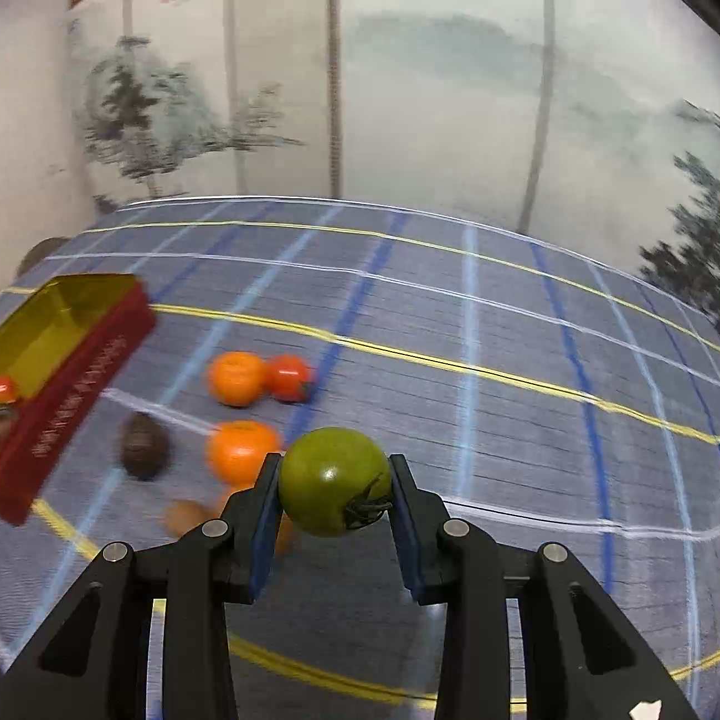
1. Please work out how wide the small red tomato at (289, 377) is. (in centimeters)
I'd put it at 3.0 centimeters.
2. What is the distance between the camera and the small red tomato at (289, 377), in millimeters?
About 211 millimeters.
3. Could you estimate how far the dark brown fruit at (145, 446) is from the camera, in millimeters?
About 173 millimeters.
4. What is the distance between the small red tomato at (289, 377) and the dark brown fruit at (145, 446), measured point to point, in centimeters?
Approximately 9.8 centimeters.
